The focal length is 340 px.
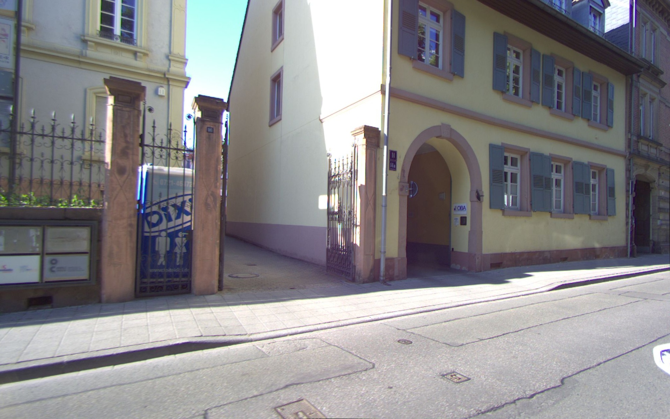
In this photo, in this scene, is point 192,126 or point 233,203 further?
point 233,203

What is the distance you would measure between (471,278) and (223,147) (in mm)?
6441

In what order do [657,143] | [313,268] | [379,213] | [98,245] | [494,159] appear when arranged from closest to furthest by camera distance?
[98,245] → [379,213] → [313,268] → [494,159] → [657,143]

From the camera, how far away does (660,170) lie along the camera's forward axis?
58.0 feet

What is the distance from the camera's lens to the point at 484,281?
8170mm

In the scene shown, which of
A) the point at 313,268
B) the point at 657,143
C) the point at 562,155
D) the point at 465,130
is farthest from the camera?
the point at 657,143

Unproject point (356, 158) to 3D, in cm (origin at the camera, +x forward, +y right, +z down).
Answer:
(800, 45, -120)

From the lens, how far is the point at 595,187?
14.2 m

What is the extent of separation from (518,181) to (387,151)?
234 inches

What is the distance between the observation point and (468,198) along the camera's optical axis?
10253 millimetres

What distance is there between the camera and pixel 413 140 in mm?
8812

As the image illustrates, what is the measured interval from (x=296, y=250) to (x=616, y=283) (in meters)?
9.04

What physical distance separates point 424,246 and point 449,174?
3069 mm

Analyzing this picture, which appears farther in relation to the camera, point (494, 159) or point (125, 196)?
point (494, 159)

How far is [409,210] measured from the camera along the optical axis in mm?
13526

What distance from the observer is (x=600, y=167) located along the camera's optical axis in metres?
14.1

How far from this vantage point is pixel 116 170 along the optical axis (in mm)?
5510

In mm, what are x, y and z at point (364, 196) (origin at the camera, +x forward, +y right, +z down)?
(7959, 617, -339)

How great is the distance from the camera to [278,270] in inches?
356

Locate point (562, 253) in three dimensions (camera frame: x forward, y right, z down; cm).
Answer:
(1261, 826, 146)

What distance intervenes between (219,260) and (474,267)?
724 centimetres

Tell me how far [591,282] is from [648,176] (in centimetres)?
1282
